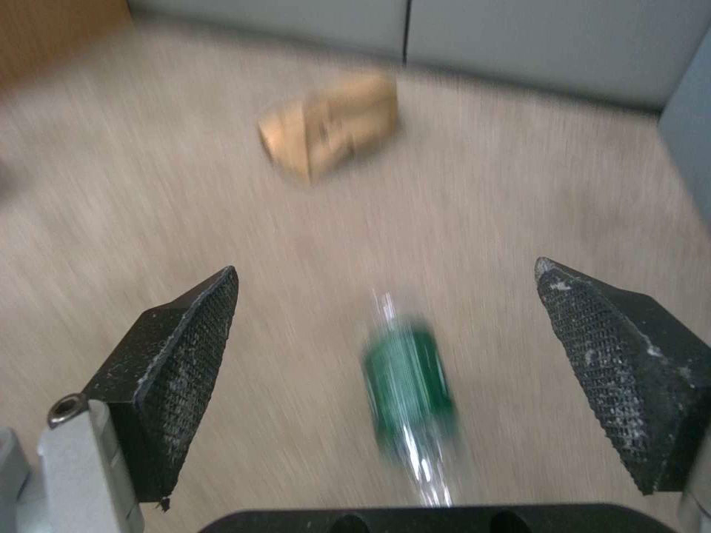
From the viewpoint of this photo, point (201,166) is 45.9cm away.
Along the camera's viewing axis, point (232,441) is 29.0cm out.
From point (98,100) to point (232,441) it is 44.5cm.
Between point (165,266) and point (98,100), the one lying at greater depth is point (98,100).
From the viewpoint of this photo, point (182,220) is 40.8cm away.
Out of point (444,43) and point (75,261), the one further from the camera is point (444,43).
Point (444,43) and point (201,166) are 37.1cm apart.
